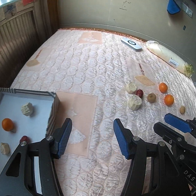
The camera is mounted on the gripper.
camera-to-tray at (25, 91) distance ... 7 inches
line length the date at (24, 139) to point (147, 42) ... 23 inches
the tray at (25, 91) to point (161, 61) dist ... 21 inches
